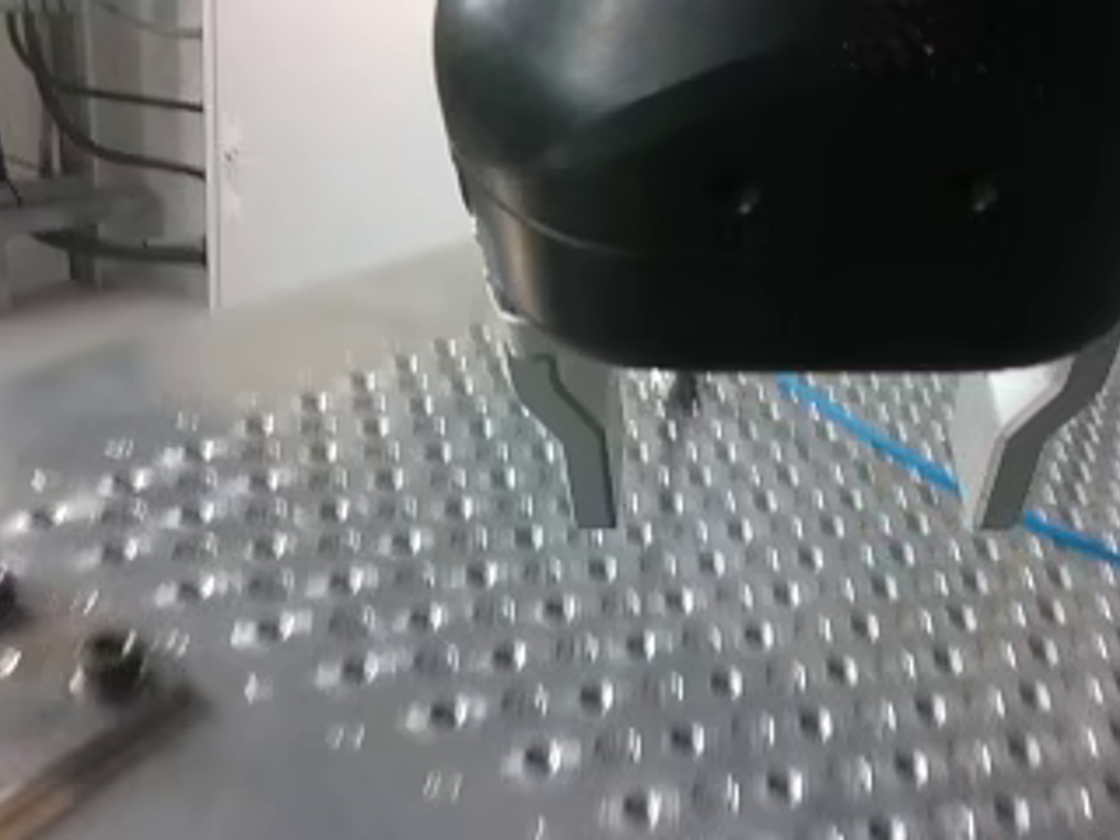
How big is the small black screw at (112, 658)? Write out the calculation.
Actual span ≈ 1.2 cm
Endpoints: (112, 631), (112, 701)
Span in the image = 701 - 631 = 70 px
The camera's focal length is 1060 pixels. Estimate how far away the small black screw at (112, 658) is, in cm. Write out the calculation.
Distance = focal length · actual span / span in the image = 1060 · 1.2 / 70 = 18.2 cm
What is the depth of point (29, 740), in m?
0.165
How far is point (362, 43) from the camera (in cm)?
141.5
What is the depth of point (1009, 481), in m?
0.165
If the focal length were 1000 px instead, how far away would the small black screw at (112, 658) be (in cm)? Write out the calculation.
Distance = focal length · actual span / span in the image = 1000 · 1.2 / 70 = 17.1 cm
